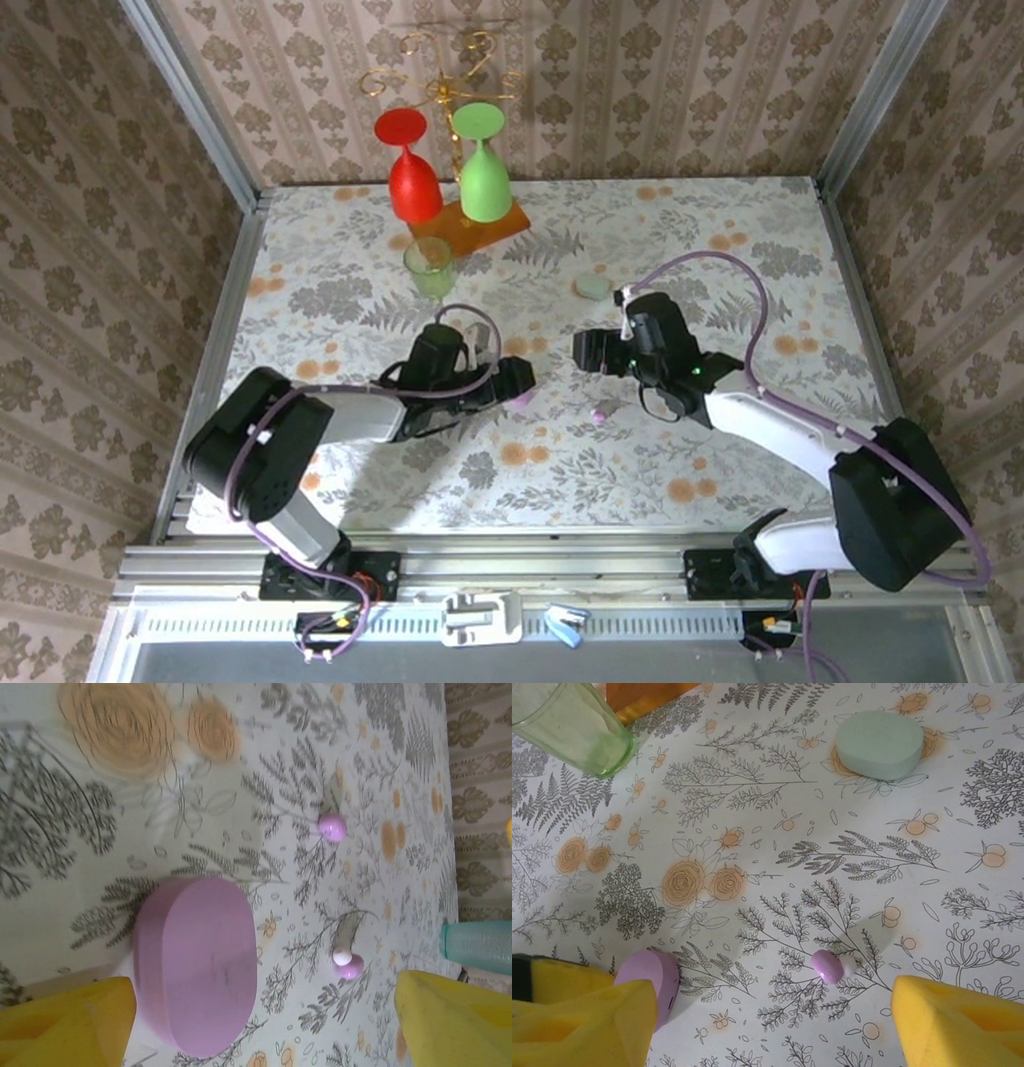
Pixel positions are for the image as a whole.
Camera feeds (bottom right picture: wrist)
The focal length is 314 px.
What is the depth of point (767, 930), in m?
0.22
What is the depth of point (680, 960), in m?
0.23
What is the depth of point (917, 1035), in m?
0.08
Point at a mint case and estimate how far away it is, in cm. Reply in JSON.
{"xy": [880, 743], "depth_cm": 20.8}
